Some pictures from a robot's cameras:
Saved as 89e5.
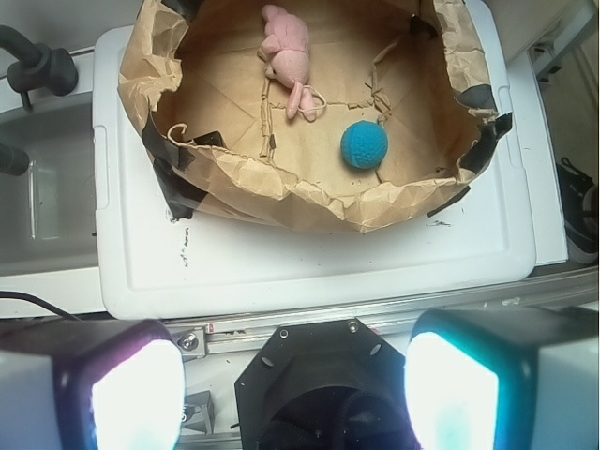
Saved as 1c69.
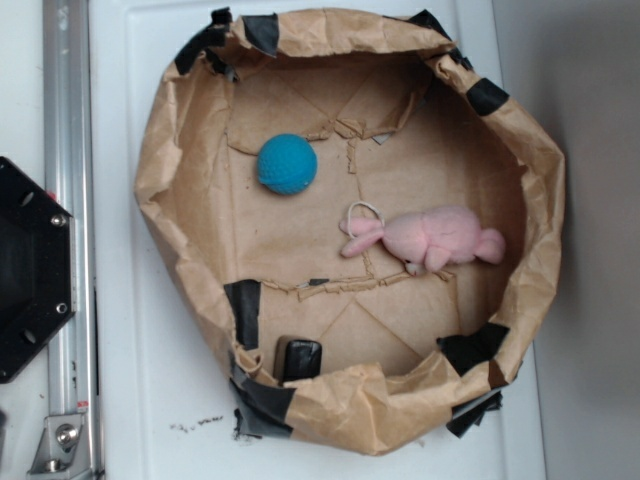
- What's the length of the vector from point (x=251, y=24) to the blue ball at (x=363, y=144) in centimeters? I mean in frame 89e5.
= 16.7
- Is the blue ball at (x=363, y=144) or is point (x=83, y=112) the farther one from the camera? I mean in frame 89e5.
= point (x=83, y=112)
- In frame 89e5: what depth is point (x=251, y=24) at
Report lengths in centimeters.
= 29.5
